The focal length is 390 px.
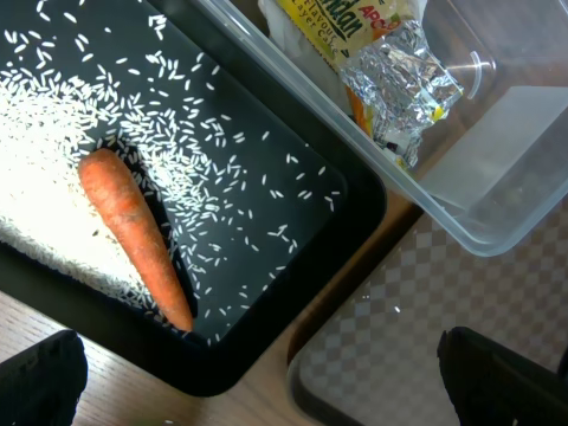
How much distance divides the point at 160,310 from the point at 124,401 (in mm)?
88

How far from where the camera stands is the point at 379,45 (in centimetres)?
21.9

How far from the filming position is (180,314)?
257mm

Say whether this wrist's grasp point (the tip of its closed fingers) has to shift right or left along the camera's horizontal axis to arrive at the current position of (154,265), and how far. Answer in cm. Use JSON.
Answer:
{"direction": "left", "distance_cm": 7.5}

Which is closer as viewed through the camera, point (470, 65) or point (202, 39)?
point (202, 39)

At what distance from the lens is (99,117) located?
0.738 feet

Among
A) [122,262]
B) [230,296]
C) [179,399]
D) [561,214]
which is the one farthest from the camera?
[561,214]

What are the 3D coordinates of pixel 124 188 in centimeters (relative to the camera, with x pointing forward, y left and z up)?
(21.7, 9.2, 1.4)

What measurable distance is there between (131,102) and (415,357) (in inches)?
11.76

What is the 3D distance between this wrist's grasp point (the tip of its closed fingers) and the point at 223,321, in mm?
199

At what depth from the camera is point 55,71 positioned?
0.698 feet

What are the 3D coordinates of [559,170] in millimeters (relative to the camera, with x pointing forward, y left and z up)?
(195, -134, 21)

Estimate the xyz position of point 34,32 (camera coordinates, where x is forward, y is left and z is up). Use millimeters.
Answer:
(205, 140, 101)

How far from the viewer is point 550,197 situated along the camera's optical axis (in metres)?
0.19

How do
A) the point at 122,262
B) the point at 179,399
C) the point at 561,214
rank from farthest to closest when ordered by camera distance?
the point at 561,214 > the point at 179,399 > the point at 122,262

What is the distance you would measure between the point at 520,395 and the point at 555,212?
1.014ft

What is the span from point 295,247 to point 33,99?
7.51 inches

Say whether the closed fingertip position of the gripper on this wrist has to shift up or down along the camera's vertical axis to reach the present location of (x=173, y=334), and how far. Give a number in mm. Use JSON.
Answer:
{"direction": "down", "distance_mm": 55}

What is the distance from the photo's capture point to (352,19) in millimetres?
220

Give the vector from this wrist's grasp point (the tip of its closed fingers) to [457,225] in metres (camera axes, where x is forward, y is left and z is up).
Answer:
(0.093, -0.089, 0.028)

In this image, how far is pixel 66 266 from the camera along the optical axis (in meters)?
0.24

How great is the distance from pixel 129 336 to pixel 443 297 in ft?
0.80

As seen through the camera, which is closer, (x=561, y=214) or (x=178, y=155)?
(x=178, y=155)

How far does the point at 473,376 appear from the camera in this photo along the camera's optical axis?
8.1cm

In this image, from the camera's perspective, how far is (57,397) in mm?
84

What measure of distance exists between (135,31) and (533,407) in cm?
24.0
